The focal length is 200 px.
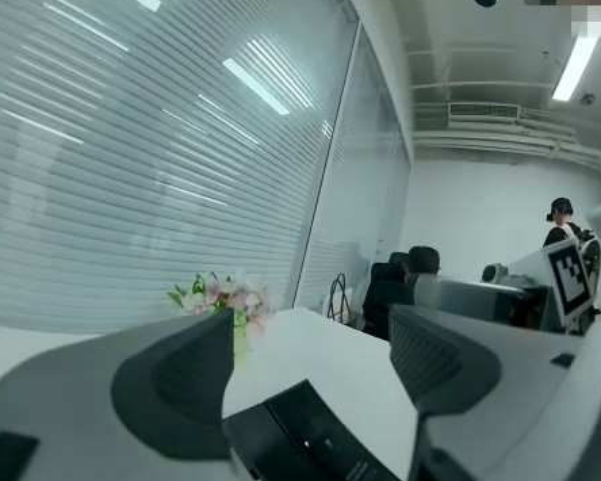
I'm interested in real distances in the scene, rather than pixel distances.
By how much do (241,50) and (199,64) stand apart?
0.469 ft

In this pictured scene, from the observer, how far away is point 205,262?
0.495 metres

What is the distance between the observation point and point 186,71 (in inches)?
12.38

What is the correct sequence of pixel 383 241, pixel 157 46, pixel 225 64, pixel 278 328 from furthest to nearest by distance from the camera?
pixel 383 241
pixel 278 328
pixel 225 64
pixel 157 46

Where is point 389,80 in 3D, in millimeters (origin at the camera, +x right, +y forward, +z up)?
(701, 1227, 1248)

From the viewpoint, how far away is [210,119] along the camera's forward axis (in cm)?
40.4

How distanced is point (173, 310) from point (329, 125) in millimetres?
833

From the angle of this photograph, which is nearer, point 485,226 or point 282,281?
point 282,281

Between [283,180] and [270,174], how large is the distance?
0.215 feet

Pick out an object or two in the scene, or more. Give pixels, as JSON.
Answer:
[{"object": "telephone", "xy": [313, 459]}]

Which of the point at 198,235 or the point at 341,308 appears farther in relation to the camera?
the point at 341,308

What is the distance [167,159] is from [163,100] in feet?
0.392

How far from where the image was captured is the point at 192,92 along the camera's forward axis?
13.66 inches

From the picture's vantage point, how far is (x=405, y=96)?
1.734 m

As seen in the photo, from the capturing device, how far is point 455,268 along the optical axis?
7.222 ft

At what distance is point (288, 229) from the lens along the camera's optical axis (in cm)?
73.0

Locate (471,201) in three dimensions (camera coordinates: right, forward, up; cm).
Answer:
(225.6, 215.9, 44.8)

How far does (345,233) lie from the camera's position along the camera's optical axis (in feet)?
3.524
